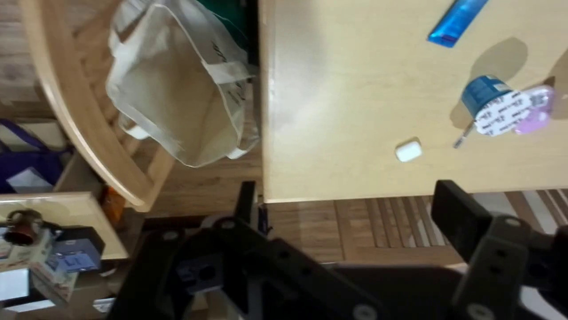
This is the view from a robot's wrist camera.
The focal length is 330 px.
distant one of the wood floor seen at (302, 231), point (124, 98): the wood floor seen at (302, 231)
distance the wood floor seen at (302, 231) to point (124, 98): 183 centimeters
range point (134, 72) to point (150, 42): 6 centimeters
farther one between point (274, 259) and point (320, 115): point (320, 115)
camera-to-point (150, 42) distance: 59 centimeters
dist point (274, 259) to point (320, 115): 58 centimeters
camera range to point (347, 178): 79 centimeters
